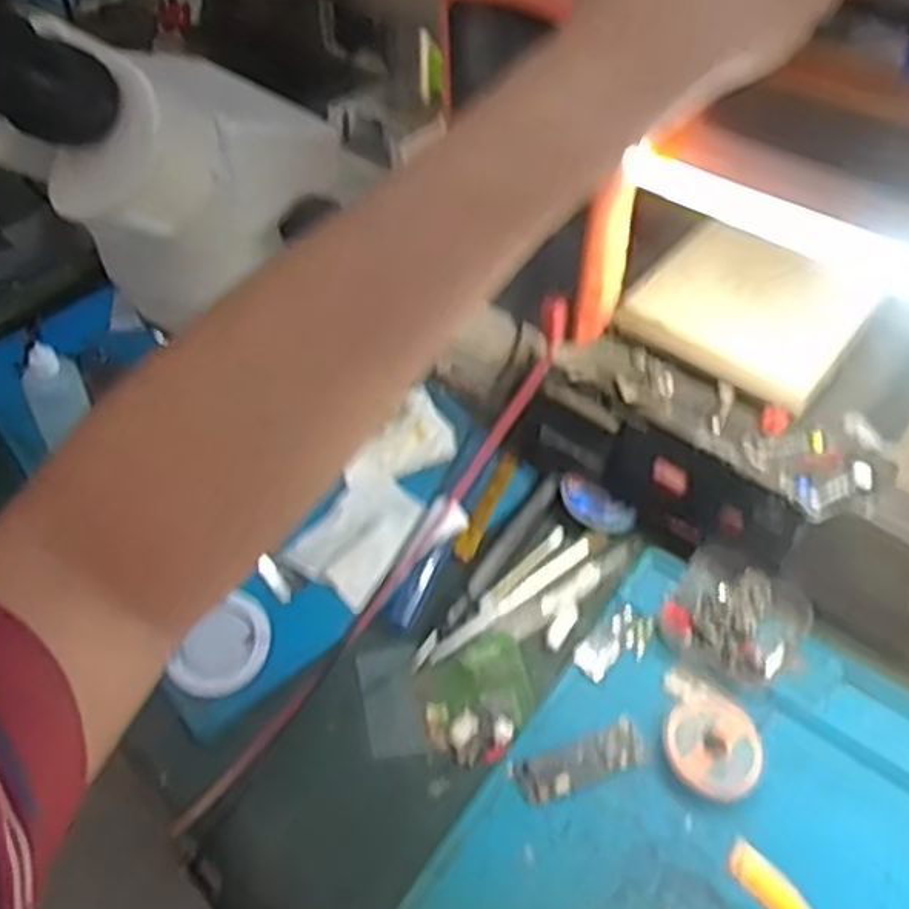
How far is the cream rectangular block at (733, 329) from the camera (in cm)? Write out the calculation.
Endpoints: (649, 269), (838, 360)
True size ≈ 11.9 cm
Size in the image = √((838 - 649)² + (360 - 269)²) = 210 px
Focal length ≈ 890 px
Distance from the camera = focal length × true size / size in the image = 890 × 11.9 / 210 = 50.4 cm
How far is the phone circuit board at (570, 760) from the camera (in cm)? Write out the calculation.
Endpoints: (518, 789), (640, 736)
True size ≈ 6.4 cm
Size in the image = √((640 - 518)² + (789 - 736)²) = 133 px
Distance from the camera = focal length × true size / size in the image = 890 × 6.4 / 133 = 42.8 cm
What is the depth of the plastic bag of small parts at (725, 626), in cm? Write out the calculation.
Endpoints: (672, 588), (797, 658)
True size ≈ 7.5 cm
Size in the image = √((797 - 672)² + (658 - 588)²) = 143 px
Distance from the camera = focal length × true size / size in the image = 890 × 7.5 / 143 = 46.7 cm
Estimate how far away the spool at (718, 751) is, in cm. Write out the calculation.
Endpoints: (713, 699), (713, 803)
True size ≈ 5.0 cm
Size in the image = 803 - 699 = 104 px
Distance from the camera = focal length × true size / size in the image = 890 × 5.0 / 104 = 42.8 cm
